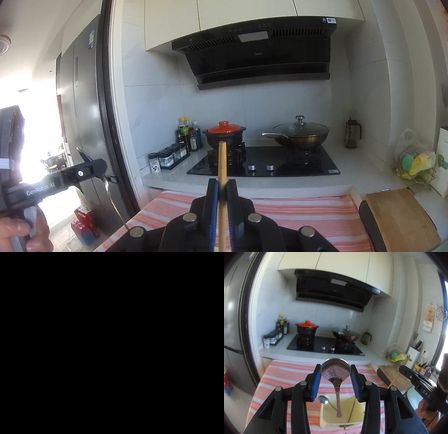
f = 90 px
am i right that the shiny steel spoon located at (335, 371) is further from camera than the surface at (368, 369)
Answer: no
How far is the surface at (361, 275) from me, looking through this camera, in centimeters? Number only.
Answer: 61
At what distance from the camera does the surface at (355, 333) appear, in centimeters? Number only.
Answer: 94
depth of the surface at (314, 410)
Give it in centimeters. Number only.
Answer: 31
